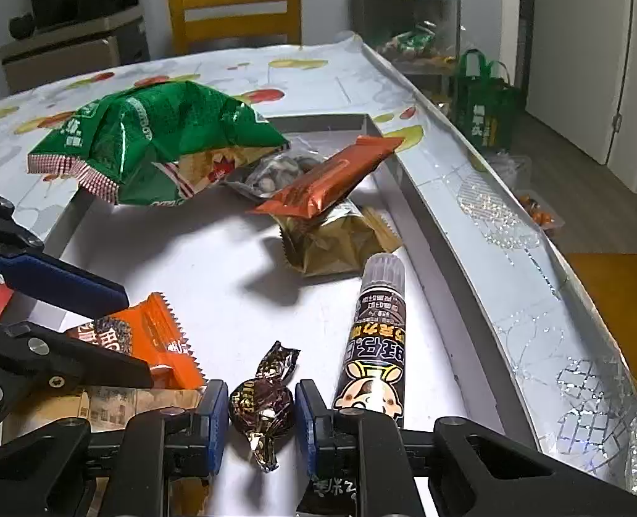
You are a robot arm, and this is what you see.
What's the depth to the brown-and-gold wrapped candy at (261,401) (mm)? Answer in a sentence.
The depth is 138 mm.
When you look at this photo, can you tell me which of the two, the gold packet at (328,240) or the dark tube at (377,327), is positioned farther away from the camera that took it? Tell me briefly.
The gold packet, by depth.
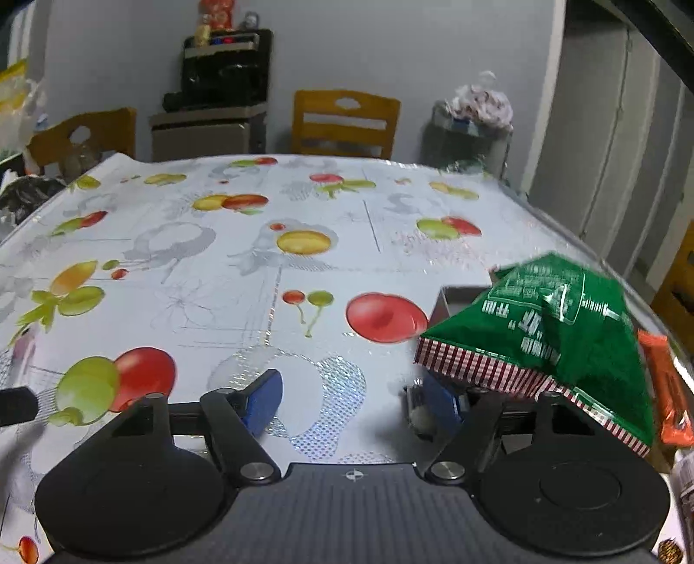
What's the depth to pixel (530,314) (mm)? Answer in a sentence.
The depth is 112 mm.
When you look at this photo, can you tell me which of the two, the green snack bag at (547,330) or pixel (309,386), is positioned farther away from the camera that took it? Tell me briefly.
Pixel (309,386), by depth.
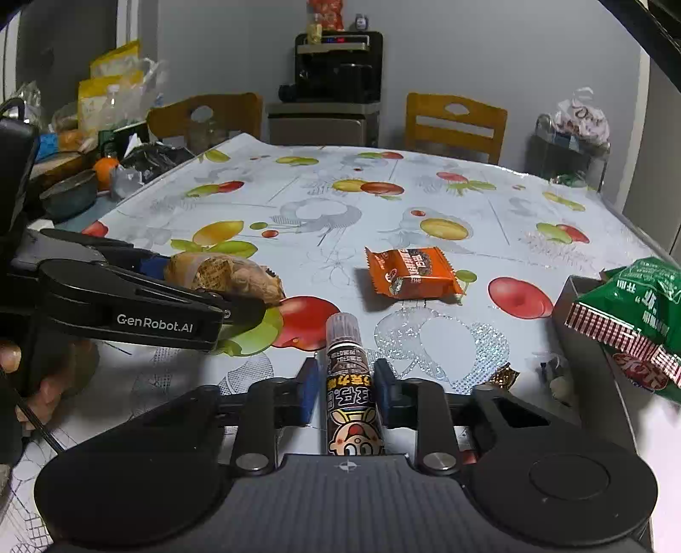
What's the depth to the grey box at (596,366) (mm)? Answer in a sentence.
The depth is 138 mm.
When you look at this photo, can you tell me which of the two, the dark stick-shaped snack tube at (349,383) or the orange snack packet at (410,272), is positioned farther away from the camera that took it? Tell me briefly.
The orange snack packet, by depth.
